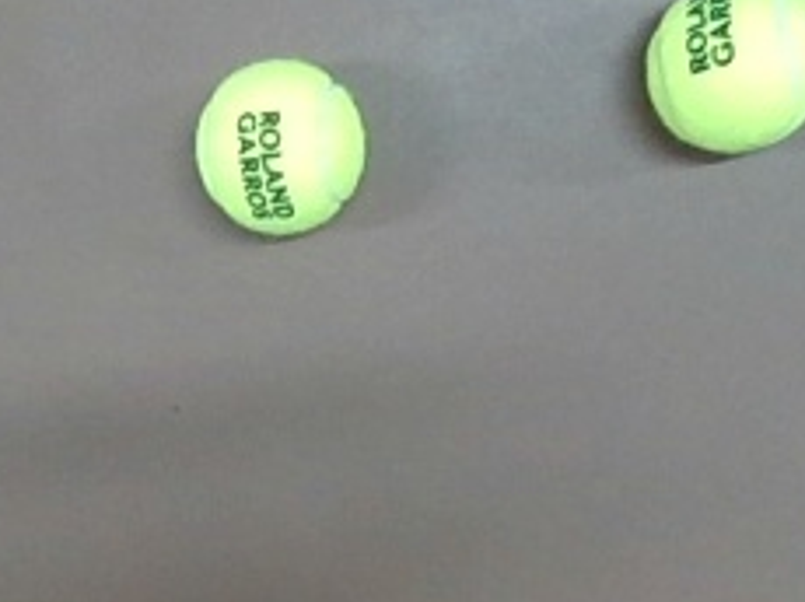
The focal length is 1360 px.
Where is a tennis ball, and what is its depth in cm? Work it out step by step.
Pixel: (743, 47)
Opposite edges: (679, 0), (800, 121)
Size in pixels = sqrt((800 - 679)^2 + (121 - 0)^2) = 171 px
Actual size: about 6.4 cm
Depth = focal length * actual size / size in pixels = 1360 * 6.4 / 171 = 50.9 cm
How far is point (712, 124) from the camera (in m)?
0.513
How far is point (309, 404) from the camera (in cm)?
60.2
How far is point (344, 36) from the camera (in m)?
0.565
